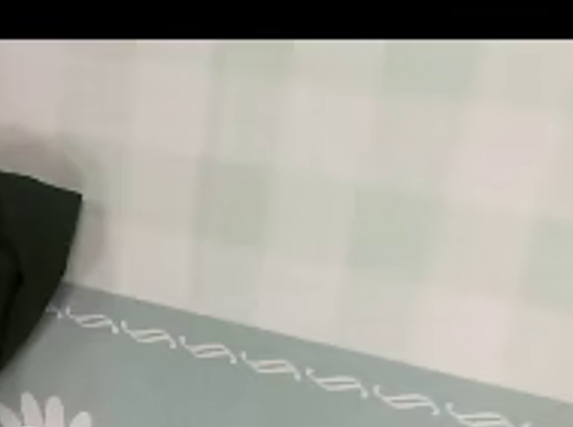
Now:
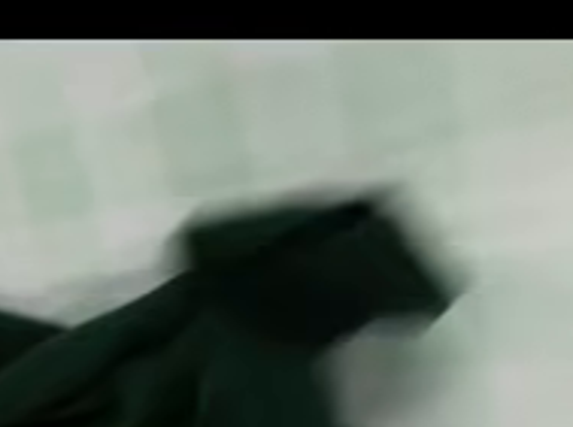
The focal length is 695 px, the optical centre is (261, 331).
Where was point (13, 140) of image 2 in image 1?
out of view
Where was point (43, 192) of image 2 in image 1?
out of view
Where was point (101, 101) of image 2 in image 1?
out of view
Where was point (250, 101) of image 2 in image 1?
out of view
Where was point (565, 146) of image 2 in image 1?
out of view
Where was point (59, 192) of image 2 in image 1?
out of view
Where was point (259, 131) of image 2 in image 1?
out of view
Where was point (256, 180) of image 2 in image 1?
out of view
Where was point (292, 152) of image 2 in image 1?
out of view
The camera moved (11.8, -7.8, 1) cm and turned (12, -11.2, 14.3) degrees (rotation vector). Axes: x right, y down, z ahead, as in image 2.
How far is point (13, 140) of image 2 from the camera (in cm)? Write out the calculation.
In image 1: out of view, so can't triangulate
Depth by eye ≈ 32.6 cm
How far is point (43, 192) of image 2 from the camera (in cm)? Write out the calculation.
In image 1: out of view, so can't triangulate
Depth by eye ≈ 32.5 cm
